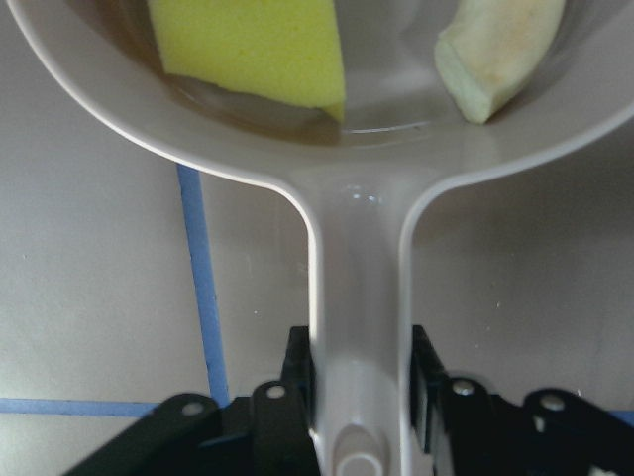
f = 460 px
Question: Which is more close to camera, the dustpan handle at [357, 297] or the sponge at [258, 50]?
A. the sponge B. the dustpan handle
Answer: B.

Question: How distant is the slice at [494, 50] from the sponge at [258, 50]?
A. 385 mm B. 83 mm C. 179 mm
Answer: B.

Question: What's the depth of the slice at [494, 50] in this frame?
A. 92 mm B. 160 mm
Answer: B.

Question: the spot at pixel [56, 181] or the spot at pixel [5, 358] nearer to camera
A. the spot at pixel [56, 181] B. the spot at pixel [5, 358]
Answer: A.

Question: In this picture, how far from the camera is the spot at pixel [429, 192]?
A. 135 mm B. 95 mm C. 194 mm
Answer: A.

